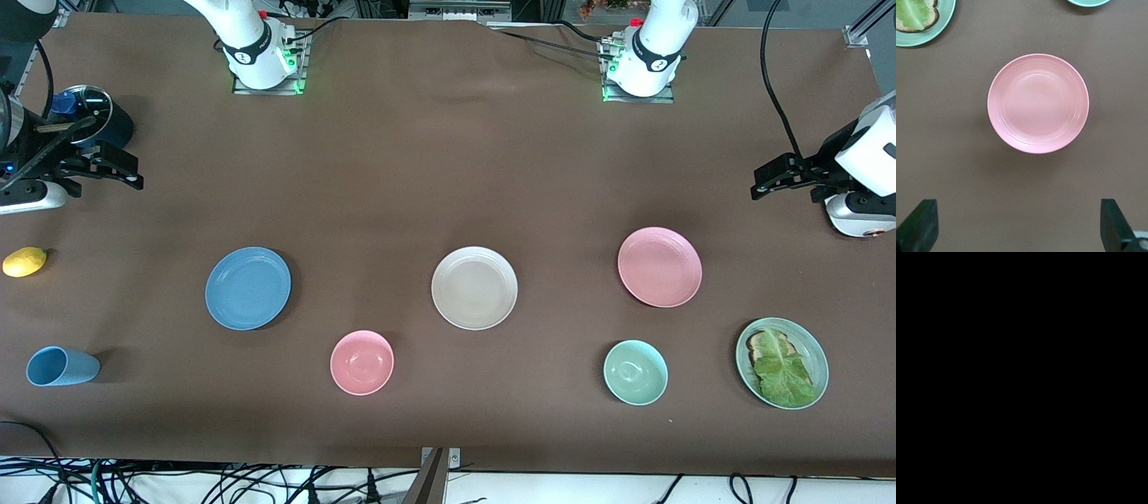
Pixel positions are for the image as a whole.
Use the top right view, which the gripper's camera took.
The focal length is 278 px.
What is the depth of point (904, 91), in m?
0.555
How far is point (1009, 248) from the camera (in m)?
0.611
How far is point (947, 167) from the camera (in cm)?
58.1
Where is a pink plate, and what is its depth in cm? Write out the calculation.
Pixel: (1038, 103)
Edges: (1002, 68), (1074, 139)
Span in the image = √((1074 − 1002)² + (139 − 68)²) = 101 px
True span ≈ 19.9 cm
Distance from the camera = focal length × true span ÷ span in the image = 278 × 19.9 ÷ 101 = 54.8 cm
